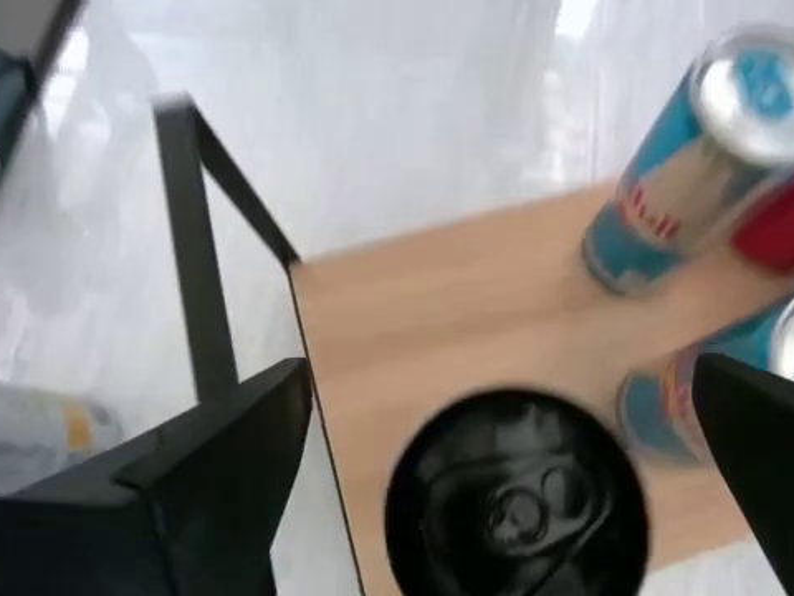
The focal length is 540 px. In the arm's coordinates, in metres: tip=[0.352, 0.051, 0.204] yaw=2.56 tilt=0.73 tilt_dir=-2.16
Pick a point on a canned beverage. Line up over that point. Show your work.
Canned beverage: pixel (760, 113)
Where the gripper would land: (466, 463)
Gap right in the image ≈ 0.088 m
Gap up in the image ≈ 0.094 m
Image right, in the arm's axes = (cos(yaw), sin(yaw)) = (cos(2.56), sin(2.56)) = (-0.836, 0.549)
Image up, in the arm's axes = (-sin(yaw), cos(yaw)) = (-0.549, -0.836)
Move = gap right × image right + gap up × image up = 0.088 × (-0.836, 0.549) + 0.094 × (-0.549, -0.836) = (-0.125, -0.030) m
New position = tip + move = (0.352, 0.051) + (-0.125, -0.030) = (0.227, 0.021) m
Length of the move = √((-0.125)² + (-0.030)²) = 0.129 m
Lined up before moving (within 0.02 m)? 0.129 ≥ 0.02, so no
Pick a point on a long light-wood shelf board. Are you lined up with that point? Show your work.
Long light-wood shelf board: pixel (462, 308)
Where the gripper would land: (466, 463)
Gap right in the image ≈ -0.004 m
Gap up in the image ≈ 0.073 m
Image right, in the arm's axes = (cos(yaw), sin(yaw)) = (cos(2.56), sin(2.56)) = (-0.836, 0.549)
Image up, in the arm's axes = (-sin(yaw), cos(yaw)) = (-0.549, -0.836)
Move = gap right × image right + gap up × image up = -0.004 × (-0.836, 0.549) + 0.073 × (-0.549, -0.836) = (-0.037, -0.063) m
New position = tip + move = (0.352, 0.051) + (-0.037, -0.063) = (0.315, -0.012) m
Length of the move = √((-0.037)² + (-0.063)²) = 0.073 m
Lined up (within 0.02 m)? 0.073 ≥ 0.02, so no
